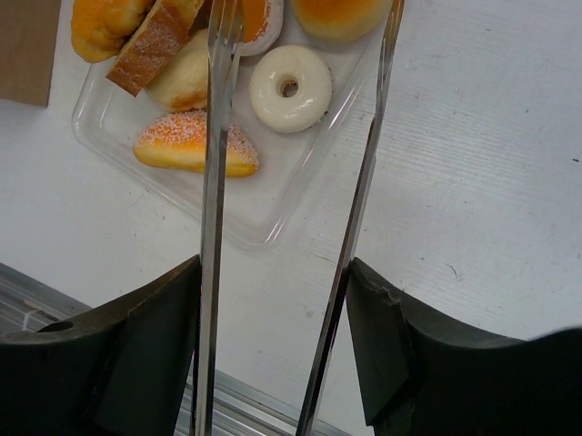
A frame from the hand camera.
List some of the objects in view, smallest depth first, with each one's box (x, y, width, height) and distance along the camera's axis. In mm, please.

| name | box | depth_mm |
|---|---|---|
| brown bread slice | [106, 0, 98, 96] | 232 |
| round bread bun | [71, 0, 84, 63] | 235 |
| round bread bun | [146, 29, 62, 84] | 270 |
| round bread bun | [240, 0, 45, 56] | 274 |
| orange frosted donut | [133, 111, 126, 66] | 284 |
| white glazed donut | [249, 45, 83, 89] | 302 |
| brown cardboard | [0, 0, 61, 107] | 343 |
| clear plastic tray | [73, 5, 308, 245] | 372 |

